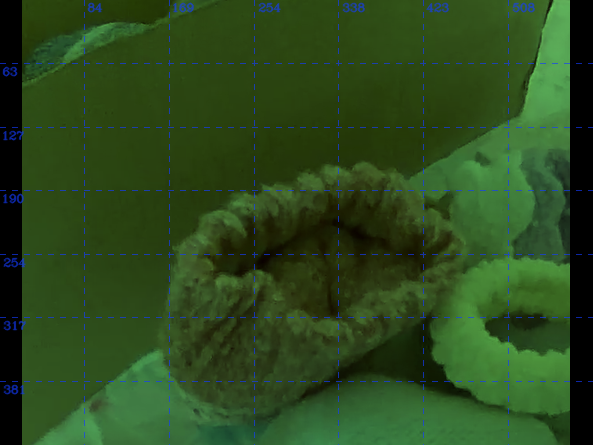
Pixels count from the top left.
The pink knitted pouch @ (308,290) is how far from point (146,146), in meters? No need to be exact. 0.06 m
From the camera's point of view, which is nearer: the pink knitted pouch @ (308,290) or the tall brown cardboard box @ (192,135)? the pink knitted pouch
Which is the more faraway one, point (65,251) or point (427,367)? point (65,251)
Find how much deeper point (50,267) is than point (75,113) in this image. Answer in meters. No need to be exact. 0.02 m
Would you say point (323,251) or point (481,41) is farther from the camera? point (481,41)
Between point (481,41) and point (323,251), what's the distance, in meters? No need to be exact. 0.13 m
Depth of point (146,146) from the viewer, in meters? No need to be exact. 0.14 m
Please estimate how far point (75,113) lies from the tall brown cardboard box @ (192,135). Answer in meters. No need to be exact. 0.04 m
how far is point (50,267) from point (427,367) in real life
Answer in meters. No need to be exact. 0.10 m
